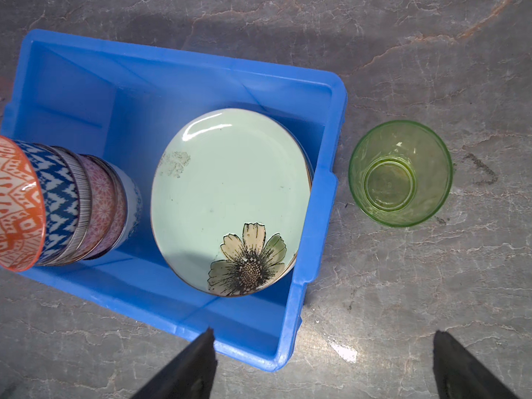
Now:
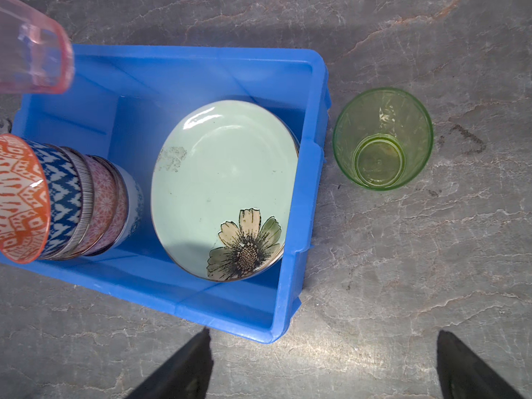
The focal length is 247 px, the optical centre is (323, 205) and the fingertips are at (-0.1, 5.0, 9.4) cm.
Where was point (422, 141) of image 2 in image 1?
[437, 174]
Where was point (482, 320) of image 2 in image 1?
[479, 349]
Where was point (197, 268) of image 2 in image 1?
[197, 280]
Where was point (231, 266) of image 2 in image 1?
[233, 280]
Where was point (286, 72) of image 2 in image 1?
[303, 91]
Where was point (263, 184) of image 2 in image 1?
[269, 198]
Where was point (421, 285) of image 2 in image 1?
[422, 310]
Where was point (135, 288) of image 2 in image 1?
[134, 302]
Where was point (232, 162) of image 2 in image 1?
[238, 173]
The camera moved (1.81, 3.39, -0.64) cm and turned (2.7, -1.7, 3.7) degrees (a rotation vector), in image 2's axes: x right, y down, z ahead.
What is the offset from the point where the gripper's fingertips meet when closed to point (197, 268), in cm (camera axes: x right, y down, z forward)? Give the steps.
In image 1: (197, 280)
Lens distortion: small
Corrected for the turn = (197, 280) rotated by (-2.7, 1.7, -3.7) degrees = (210, 300)
Parallax in y = 300 - 268 = 32 px
Pixels from centre = 300 - 205 = 95 px
Depth = (focal length * move down - pixels from centre * move ahead) / parallax = (247 * 3.39 - 95 * (-0.64)) / 32 = (837.33 - (-60.8)) / 32 = 898.13 / 32 = 28.1 cm
Right of the camera ≈ -14.5 cm
Down from the camera ≈ 6.7 cm
From the fingertips = (right, down, depth) - fingertips = (-14.5, 6.7, 28.1) - (-0.1, 5.0, 9.4) = (-14.4, 1.7, 18.7) cm
Would the fingertips close on that exact spot? no
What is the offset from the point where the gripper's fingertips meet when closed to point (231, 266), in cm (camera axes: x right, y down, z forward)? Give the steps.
In image 1: (233, 280)
Lens distortion: small
Corrected for the turn = (233, 280) rotated by (-2.7, 1.7, -3.7) degrees = (245, 298)
Parallax in y = 298 - 266 = 32 px
Pixels from centre = 298 - 205 = 93 px
Depth = (focal length * move down - pixels from centre * move ahead) / parallax = (247 * 3.39 - 93 * (-0.64)) / 32 = (837.33 - (-59.52)) / 32 = 896.85 / 32 = 28.0 cm
Right of the camera ≈ -10.5 cm
Down from the camera ≈ 6.4 cm
From the fingertips = (right, down, depth) - fingertips = (-10.5, 6.4, 28.0) - (-0.1, 5.0, 9.4) = (-10.4, 1.4, 18.6) cm
Would the fingertips close on that exact spot? no
